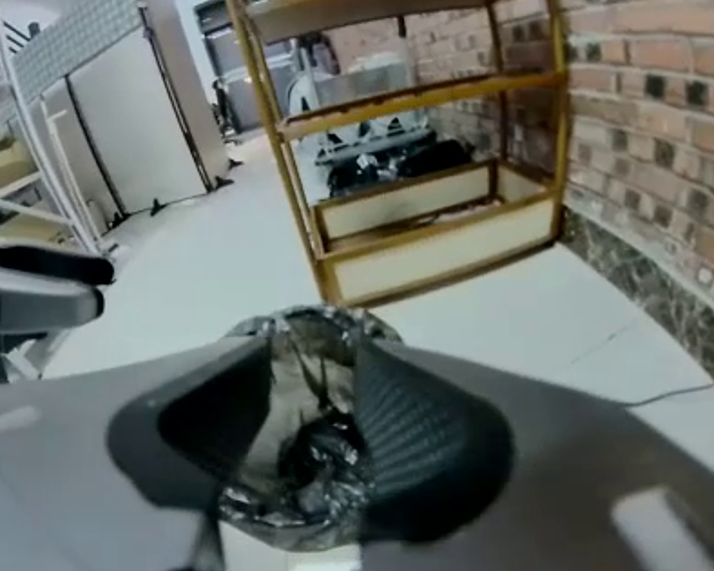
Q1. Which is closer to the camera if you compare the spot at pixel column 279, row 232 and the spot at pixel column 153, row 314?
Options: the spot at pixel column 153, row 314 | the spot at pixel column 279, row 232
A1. the spot at pixel column 153, row 314

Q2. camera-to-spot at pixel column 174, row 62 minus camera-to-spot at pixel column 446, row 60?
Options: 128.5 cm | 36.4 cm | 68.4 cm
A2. 36.4 cm

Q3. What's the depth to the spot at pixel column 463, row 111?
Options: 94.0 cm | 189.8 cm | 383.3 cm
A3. 94.0 cm

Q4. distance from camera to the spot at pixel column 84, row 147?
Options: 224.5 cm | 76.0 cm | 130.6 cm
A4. 130.6 cm

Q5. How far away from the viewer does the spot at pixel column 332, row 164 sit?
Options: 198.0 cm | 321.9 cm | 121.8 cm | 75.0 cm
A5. 121.8 cm

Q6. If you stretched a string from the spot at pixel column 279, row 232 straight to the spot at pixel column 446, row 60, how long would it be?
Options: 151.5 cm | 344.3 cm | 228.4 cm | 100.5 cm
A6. 100.5 cm

